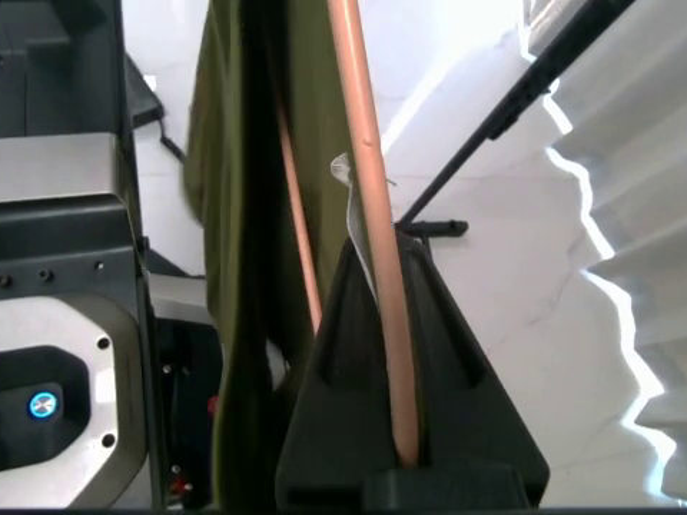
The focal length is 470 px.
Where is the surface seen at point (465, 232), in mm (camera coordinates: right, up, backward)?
(340, 70, -1286)

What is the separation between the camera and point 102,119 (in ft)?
1.125

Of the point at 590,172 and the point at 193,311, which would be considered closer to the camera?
the point at 193,311

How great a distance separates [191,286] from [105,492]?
1.844ft

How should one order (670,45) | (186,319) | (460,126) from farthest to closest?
(460,126), (670,45), (186,319)

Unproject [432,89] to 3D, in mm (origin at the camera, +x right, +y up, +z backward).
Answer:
(277, 520, -1426)

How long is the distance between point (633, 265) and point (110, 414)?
4.403 feet

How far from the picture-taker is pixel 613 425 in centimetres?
120.0

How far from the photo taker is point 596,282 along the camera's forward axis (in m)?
1.330

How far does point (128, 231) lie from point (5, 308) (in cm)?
9.1

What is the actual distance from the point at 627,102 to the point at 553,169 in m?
0.276

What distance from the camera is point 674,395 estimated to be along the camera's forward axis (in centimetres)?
115.4

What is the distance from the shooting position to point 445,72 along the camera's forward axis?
1.463 meters

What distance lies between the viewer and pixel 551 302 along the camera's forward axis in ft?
4.195

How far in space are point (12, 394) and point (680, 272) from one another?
137.0cm

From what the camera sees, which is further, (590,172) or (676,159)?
(590,172)

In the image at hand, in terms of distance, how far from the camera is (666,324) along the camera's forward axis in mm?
1197

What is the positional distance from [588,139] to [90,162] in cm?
140.5

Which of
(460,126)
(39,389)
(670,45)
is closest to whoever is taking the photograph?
(39,389)

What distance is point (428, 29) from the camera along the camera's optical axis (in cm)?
150.5

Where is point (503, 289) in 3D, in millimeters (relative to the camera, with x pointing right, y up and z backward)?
(433, -87, -1254)

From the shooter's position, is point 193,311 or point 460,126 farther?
point 460,126

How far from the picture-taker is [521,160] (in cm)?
142.0
